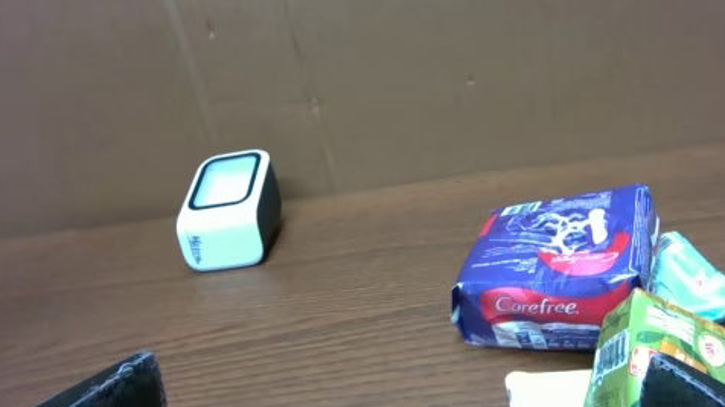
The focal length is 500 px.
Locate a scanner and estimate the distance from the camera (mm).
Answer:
[229, 209], 521 mm

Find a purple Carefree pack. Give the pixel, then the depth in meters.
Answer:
[556, 285], 0.295 meters

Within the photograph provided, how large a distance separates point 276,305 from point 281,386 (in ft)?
0.338

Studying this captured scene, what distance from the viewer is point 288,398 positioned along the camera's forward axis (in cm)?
35.0

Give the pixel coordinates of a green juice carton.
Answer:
(640,366)

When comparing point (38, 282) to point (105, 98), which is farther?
point (105, 98)

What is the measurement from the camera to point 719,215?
420 millimetres

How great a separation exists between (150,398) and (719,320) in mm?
331

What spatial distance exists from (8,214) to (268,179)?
0.463 meters

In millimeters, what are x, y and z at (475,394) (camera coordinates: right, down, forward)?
(74, 123, 315)

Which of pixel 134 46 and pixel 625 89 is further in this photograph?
pixel 134 46

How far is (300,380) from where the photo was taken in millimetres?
364

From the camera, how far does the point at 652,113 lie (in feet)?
1.802

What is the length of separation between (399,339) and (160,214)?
0.476 m

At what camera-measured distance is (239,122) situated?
64.3 centimetres

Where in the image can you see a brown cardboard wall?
[527,51]

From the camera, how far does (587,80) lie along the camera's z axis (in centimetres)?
54.6

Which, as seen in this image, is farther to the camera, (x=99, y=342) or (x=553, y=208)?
(x=99, y=342)

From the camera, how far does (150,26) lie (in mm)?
607

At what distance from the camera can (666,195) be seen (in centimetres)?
46.9

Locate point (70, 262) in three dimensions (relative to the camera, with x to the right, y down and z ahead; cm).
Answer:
(-36.5, 7.5, 64.7)

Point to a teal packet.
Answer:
(710, 290)
